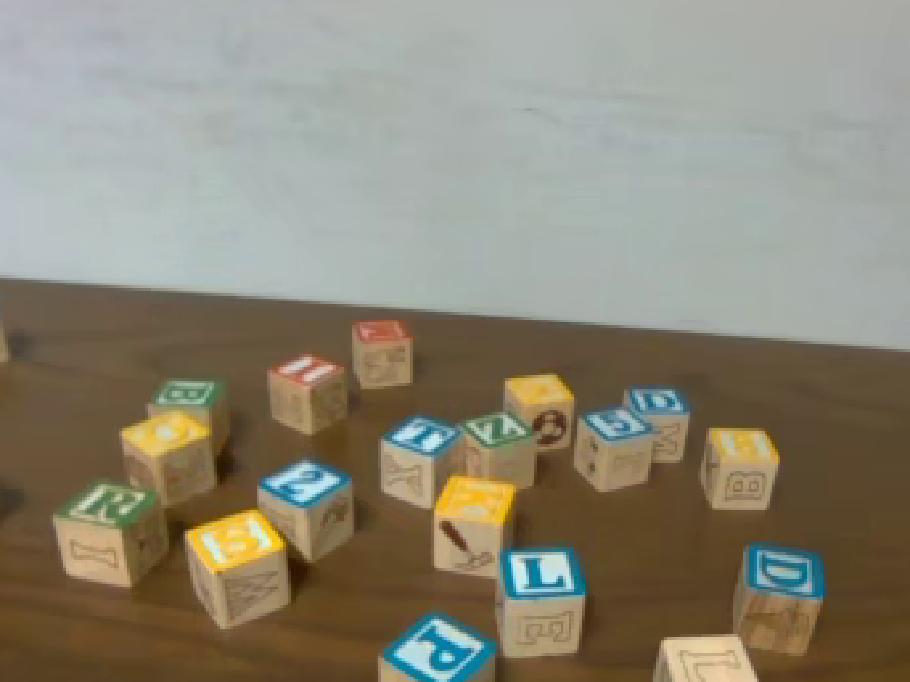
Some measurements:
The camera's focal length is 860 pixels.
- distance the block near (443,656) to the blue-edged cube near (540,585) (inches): 2.0
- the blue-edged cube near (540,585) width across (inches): 1.3
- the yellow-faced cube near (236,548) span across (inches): 1.5
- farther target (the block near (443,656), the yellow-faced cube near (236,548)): yellow-faced cube
